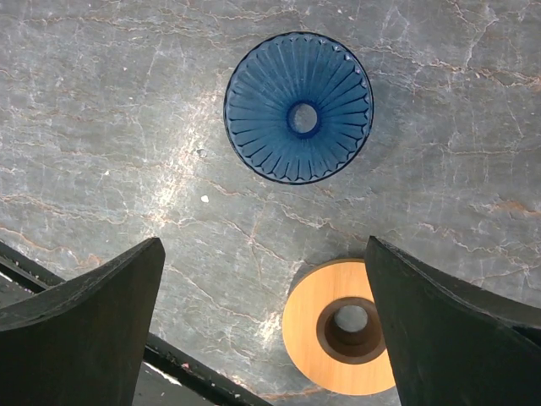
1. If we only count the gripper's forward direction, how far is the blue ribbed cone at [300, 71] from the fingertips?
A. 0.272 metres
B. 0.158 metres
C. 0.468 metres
B
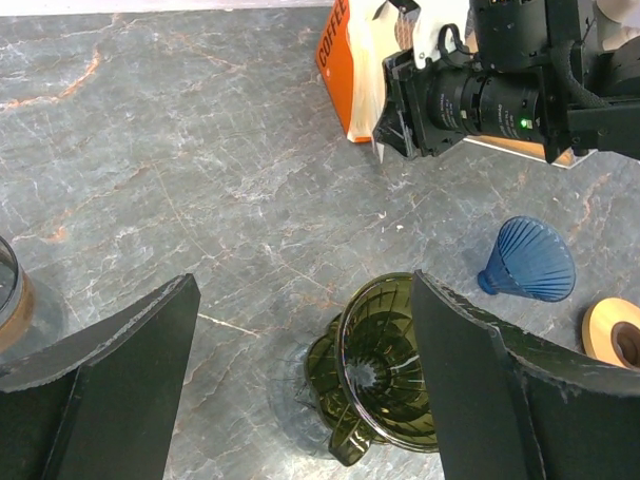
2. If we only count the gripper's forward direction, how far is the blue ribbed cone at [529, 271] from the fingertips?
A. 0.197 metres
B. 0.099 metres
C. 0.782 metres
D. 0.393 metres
A
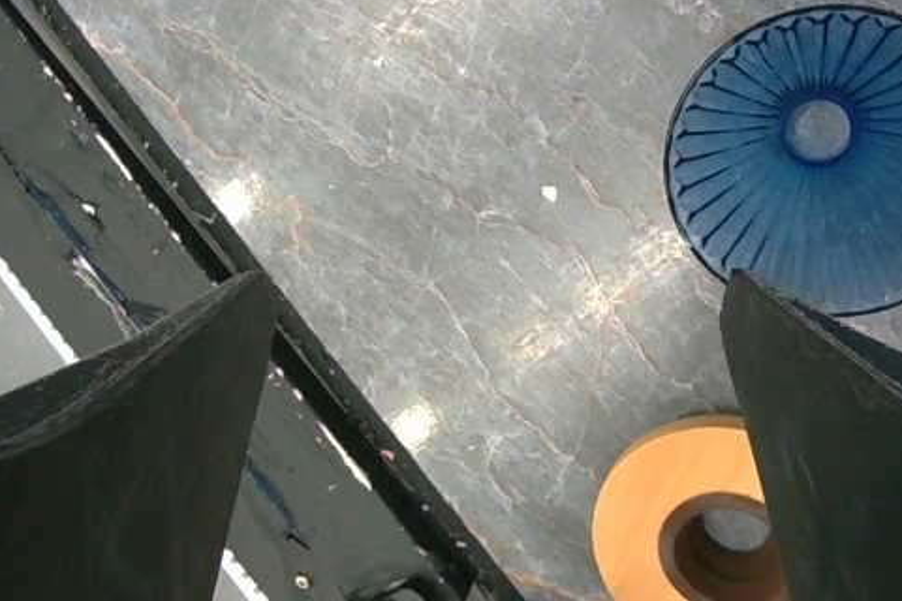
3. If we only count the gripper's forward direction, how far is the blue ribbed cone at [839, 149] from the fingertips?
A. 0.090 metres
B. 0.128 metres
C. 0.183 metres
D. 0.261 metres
B
